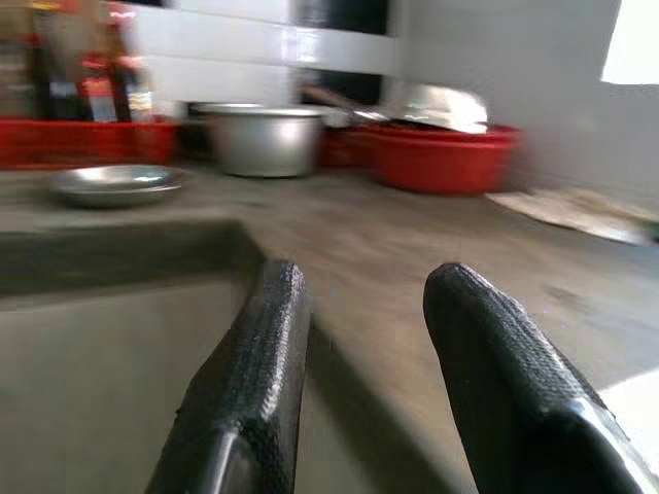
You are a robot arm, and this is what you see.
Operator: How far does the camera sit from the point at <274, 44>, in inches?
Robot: Close to 40.0 in.
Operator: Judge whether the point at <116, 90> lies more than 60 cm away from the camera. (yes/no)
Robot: Yes.
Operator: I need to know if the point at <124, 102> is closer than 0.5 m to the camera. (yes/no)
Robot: No.
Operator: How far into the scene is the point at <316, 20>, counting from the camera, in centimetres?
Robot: Around 103.3 cm.
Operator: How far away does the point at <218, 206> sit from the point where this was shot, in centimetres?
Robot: Roughly 57.6 cm.
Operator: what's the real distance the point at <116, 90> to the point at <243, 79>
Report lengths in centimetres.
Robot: Just about 33.2 cm.
